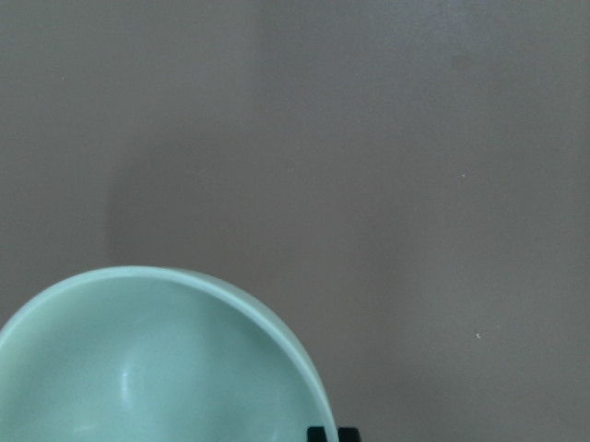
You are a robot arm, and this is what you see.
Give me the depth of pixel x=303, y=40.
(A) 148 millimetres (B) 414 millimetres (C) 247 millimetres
(C) 247 millimetres
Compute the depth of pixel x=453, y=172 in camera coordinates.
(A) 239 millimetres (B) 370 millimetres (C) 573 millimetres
(A) 239 millimetres
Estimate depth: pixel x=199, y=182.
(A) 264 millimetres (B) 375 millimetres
(A) 264 millimetres
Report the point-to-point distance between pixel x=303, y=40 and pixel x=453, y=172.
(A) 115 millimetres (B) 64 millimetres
(A) 115 millimetres
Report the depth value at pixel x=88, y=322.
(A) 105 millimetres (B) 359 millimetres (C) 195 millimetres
(C) 195 millimetres
